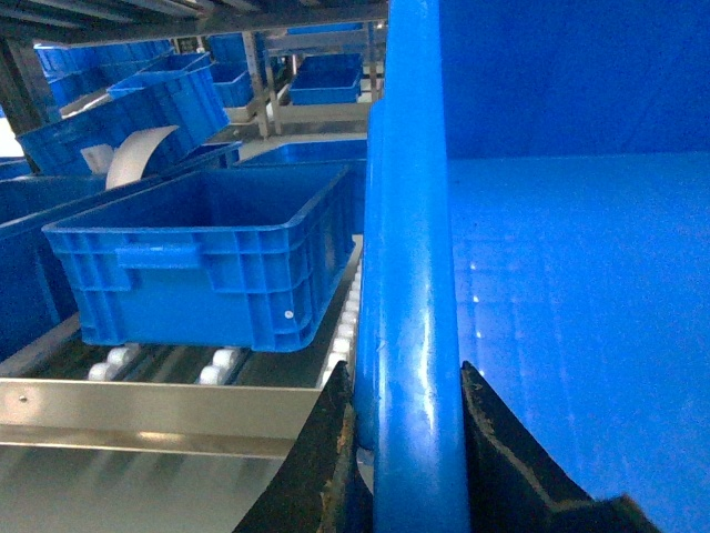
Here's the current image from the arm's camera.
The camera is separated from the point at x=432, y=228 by 3.7 in.
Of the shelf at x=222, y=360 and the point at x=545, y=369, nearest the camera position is the point at x=545, y=369.
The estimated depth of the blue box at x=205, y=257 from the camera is 19.3 in.
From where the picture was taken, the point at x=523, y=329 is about 9.4 in away.
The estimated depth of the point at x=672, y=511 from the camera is 7.6 in.
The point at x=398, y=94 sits 4.5 in from the camera.
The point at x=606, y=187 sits 10.8 in from the camera.
